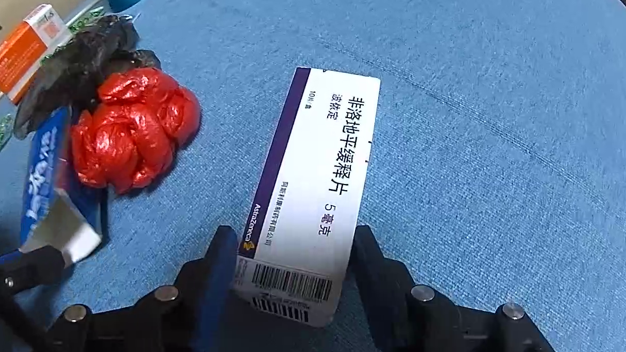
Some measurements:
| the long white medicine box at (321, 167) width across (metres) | 0.043 |
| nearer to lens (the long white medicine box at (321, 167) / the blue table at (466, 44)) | long white medicine box |
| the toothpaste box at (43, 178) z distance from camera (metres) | 0.136 |
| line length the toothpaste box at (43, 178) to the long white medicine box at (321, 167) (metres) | 0.150 |
